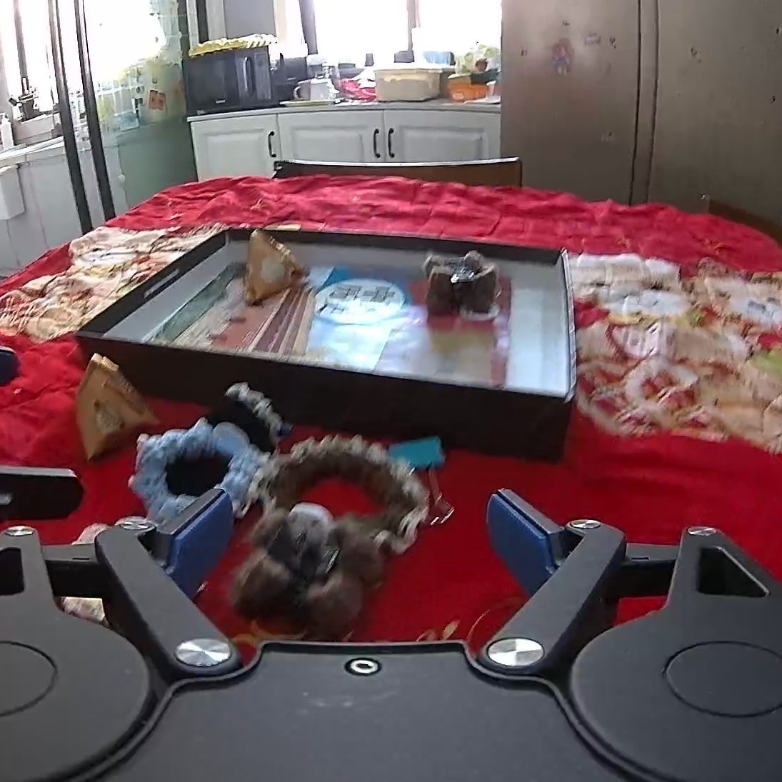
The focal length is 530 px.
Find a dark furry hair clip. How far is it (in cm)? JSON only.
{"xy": [462, 283], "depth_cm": 38.5}
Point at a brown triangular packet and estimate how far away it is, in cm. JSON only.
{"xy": [269, 269], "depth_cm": 43.2}
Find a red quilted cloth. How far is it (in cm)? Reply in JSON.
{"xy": [685, 490], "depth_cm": 23.2}
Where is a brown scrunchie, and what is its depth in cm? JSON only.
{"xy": [351, 483], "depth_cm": 26.1}
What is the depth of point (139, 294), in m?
0.399
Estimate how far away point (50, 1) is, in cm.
137.8
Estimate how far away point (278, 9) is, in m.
2.063
